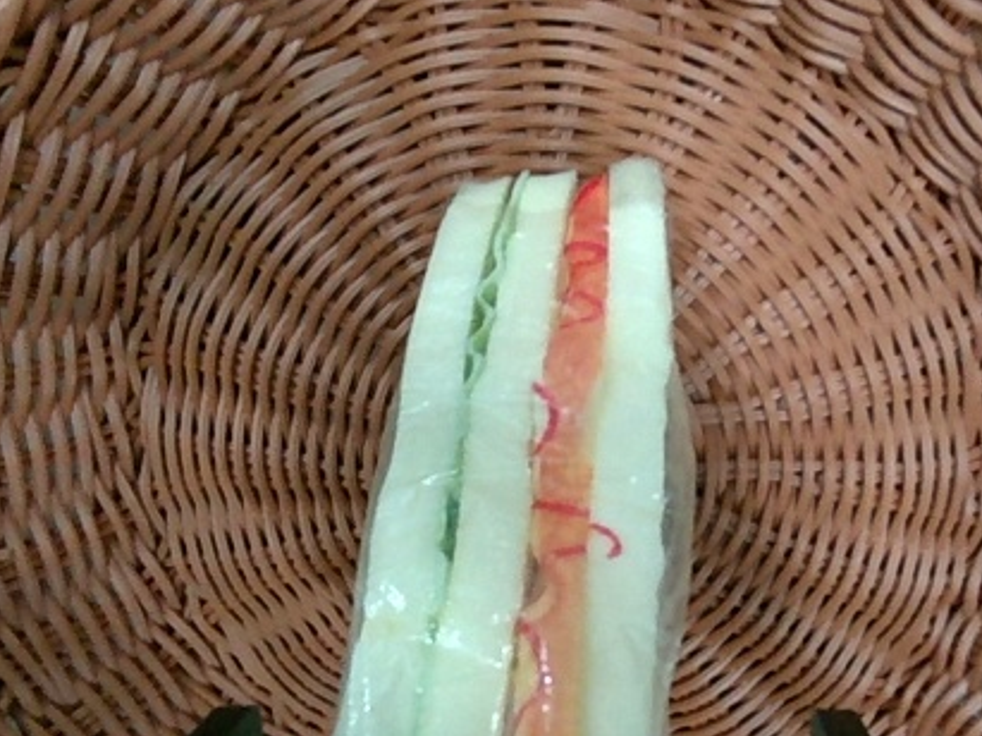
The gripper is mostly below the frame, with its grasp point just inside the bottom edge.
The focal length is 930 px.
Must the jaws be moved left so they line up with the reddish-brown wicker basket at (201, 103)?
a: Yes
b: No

a

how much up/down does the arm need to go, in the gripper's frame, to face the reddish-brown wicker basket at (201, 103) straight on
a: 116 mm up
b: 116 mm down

a

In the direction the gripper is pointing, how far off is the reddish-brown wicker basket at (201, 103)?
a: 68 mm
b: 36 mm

a

